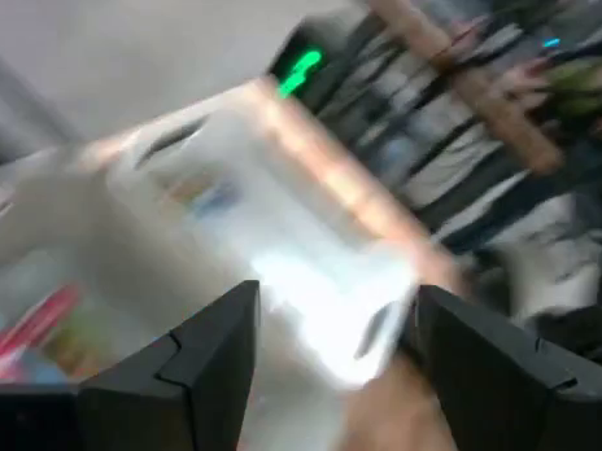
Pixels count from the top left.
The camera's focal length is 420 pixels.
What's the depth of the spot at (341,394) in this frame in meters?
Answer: 0.214 m.
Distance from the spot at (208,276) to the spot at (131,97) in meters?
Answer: 1.531 m.
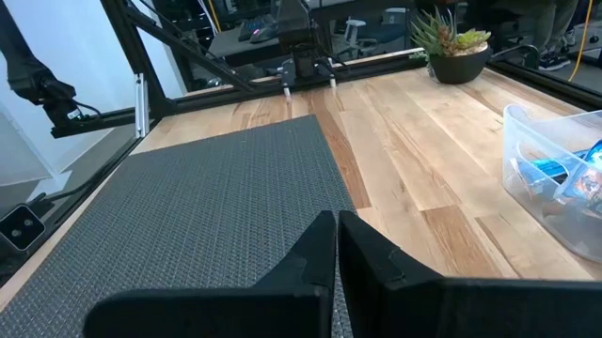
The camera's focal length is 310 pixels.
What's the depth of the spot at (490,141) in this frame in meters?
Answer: 0.391 m.
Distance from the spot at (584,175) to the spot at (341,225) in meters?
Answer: 0.216 m.
